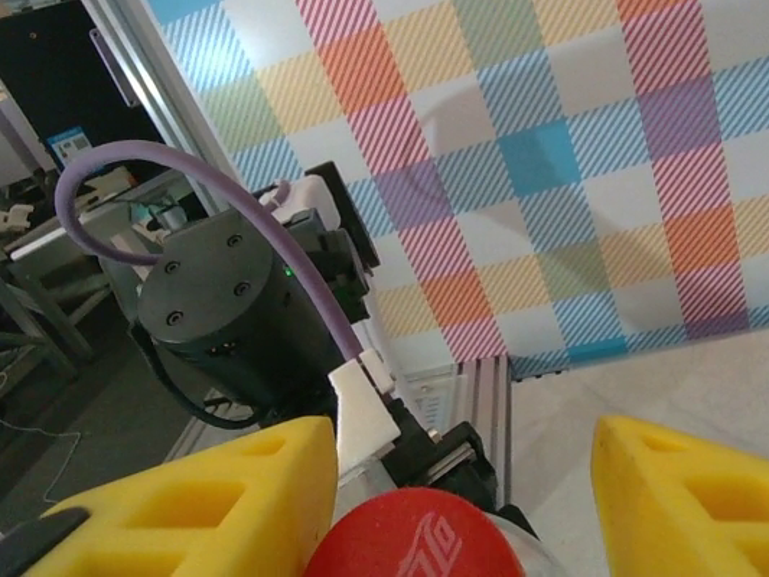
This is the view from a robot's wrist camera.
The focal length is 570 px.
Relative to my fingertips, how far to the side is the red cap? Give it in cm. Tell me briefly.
Roughly 0.8 cm to the left for the red cap.
